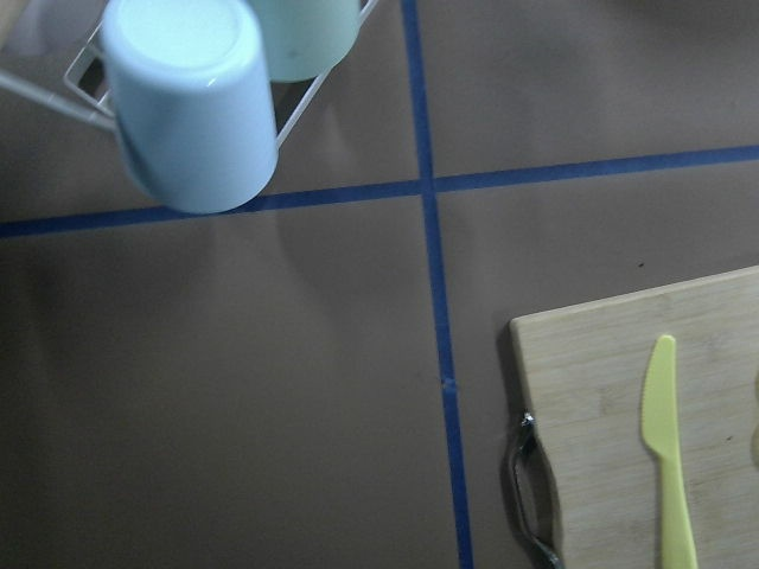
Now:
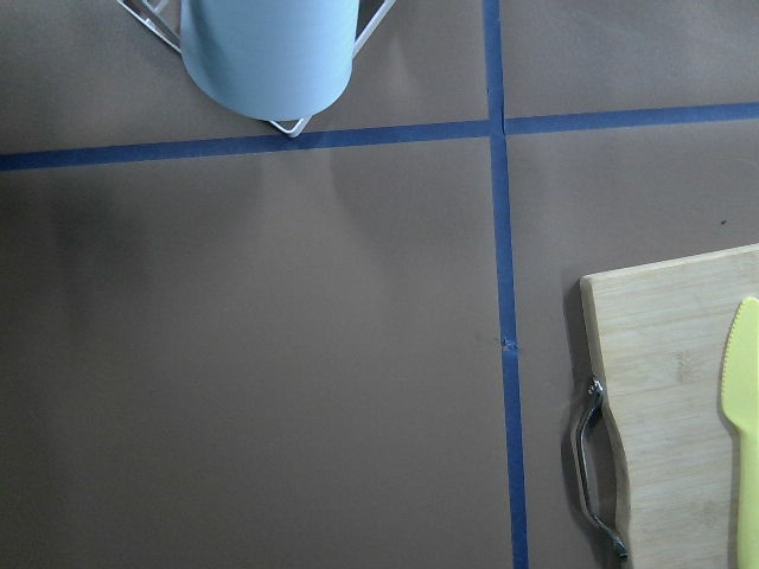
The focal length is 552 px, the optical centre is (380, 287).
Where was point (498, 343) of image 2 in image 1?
[438, 381]
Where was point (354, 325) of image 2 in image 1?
[303, 370]
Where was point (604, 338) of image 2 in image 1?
[531, 376]
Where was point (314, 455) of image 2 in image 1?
[273, 490]
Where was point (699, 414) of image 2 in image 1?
[621, 442]
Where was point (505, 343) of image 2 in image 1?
[444, 380]
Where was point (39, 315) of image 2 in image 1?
[18, 372]
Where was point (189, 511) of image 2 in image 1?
[161, 543]
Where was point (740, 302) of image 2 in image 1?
[656, 340]
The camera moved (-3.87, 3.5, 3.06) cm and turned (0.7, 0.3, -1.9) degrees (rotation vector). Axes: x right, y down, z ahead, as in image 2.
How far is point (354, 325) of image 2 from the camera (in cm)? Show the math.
Same point in image 1: (303, 370)
Lens distortion: small
With the camera's turn undone = (303, 370) rotated by (-0.7, -0.3, 1.9) degrees = (297, 374)
Parallax in x = 297 - 354 = -57 px
Pixels from centre = 297 - 380 = -83 px
Depth = (focal length × move right - pixels from centre × move ahead) / parallax = (552 × (-3.87) - (-83) × 3.06) / (-57) = (-2136.24 - (-253.98)) / (-57) = -1882.26 / (-57) = 33.0 cm
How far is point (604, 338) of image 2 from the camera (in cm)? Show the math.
Same point in image 1: (531, 376)
Lens distortion: small
With the camera's turn undone = (531, 376) rotated by (-0.7, -0.3, 1.9) degrees = (525, 388)
Parallax in x = 525 - 604 = -79 px
Pixels from centre = 525 - 380 = 145 px
Depth = (focal length × move right - pixels from centre × move ahead) / parallax = (552 × (-3.87) - 145 × 3.06) / (-79) = (-2136.24 - 443.7) / (-79) = -2579.94 / (-79) = 32.7 cm
